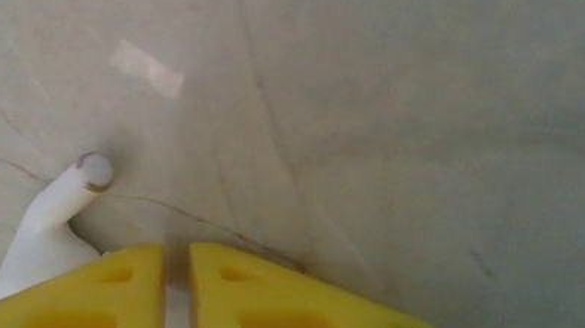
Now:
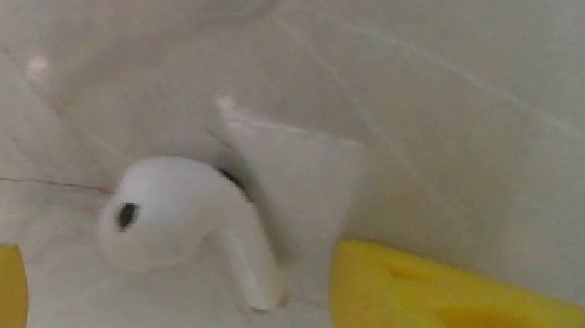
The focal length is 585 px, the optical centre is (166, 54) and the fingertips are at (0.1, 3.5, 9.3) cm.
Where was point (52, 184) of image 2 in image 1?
[241, 239]
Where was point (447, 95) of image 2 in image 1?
out of view
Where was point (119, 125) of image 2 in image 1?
[361, 208]
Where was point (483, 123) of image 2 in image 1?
out of view
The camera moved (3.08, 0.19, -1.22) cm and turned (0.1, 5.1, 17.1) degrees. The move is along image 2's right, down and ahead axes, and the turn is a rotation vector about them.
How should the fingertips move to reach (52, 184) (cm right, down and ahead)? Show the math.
Match in image 1: (241, 239)
Lens distortion: small
With the camera's turn undone = (241, 239) rotated by (-0.1, -5.1, -17.1) degrees = (240, 216)
Parallax in x = 240 - 52 = 188 px
Pixels from centre = 240 - 166 = 74 px
Depth = (focal length * move right - pixels from centre * move ahead) / parallax = (585 * 3.08 - 74 * (-1.22)) / 188 = (1801.8 - (-90.28)) / 188 = 1892.08 / 188 = 10.1 cm
Right of the camera = (x - centre x) * depth / focal length = (52 - 166) * 10.1 / 585 = -2.0 cm
Down from the camera = (y - centre y) * depth / focal length = (184 - 54) * 10.1 / 585 = 2.2 cm
From the fingertips = (right, down, depth) - fingertips = (-2.0, 2.2, 10.1) - (0.1, 3.5, 9.3) = (-2.1, -1.3, 0.8) cm
Between the fingers? maybe
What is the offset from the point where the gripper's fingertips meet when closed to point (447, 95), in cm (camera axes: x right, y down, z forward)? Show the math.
Match in image 1: out of view, so can't triangulate
Estimated depth: about 7.5 cm
Right of the camera = (x - centre x) * depth / focal length = (447 - 166) * 7.5 / 585 = 3.6 cm
Down from the camera = (y - centre y) * depth / focal length = (95 - 54) * 7.5 / 585 = 0.5 cm
From the fingertips = (right, down, depth) - fingertips = (3.6, 0.5, 7.5) - (0.1, 3.5, 9.3) = (3.5, -3.0, -1.8) cm
Between the fingers? no
